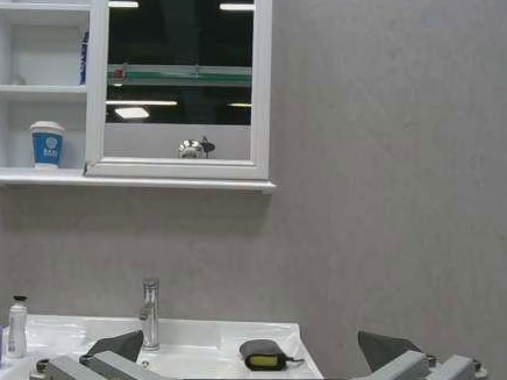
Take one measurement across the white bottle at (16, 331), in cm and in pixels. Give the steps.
Physical size ≈ 15.1 cm
Edge pixels: (16, 358), (18, 295)
Size in pixels = sqrt((18 - 16)^2 + (358 - 295)^2) = 63 px
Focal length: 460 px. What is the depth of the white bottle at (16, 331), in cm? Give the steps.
Depth = focal length * physical size / size in pixels = 460 * 15.1 / 63 = 110.3 cm
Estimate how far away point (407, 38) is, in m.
1.29
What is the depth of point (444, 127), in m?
1.28
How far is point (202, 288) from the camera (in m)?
1.30
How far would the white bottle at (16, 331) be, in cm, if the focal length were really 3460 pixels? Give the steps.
Depth = focal length * physical size / size in pixels = 3460 * 15.1 / 63 = 829.3 cm
